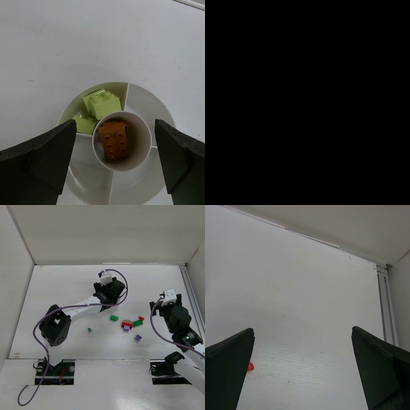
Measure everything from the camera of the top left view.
Operator: how far away is the orange-brown lego @ x=115, y=138 from the camera in this shot
(a) 4.8 in
(b) 8.1 in
(c) 13.5 in
(d) 2.9 in
Robot: b
Operator: How far is the white dish @ x=141, y=100 displaced sideways from the gripper fingers?
(a) left: 1.3 in
(b) right: 1.3 in
Robot: b
Operator: Question for the scene: gripper goes 1.3 in ahead in its facing direction — is the white dish @ x=141, y=100 still beyond it?
(a) No
(b) Yes
Robot: b
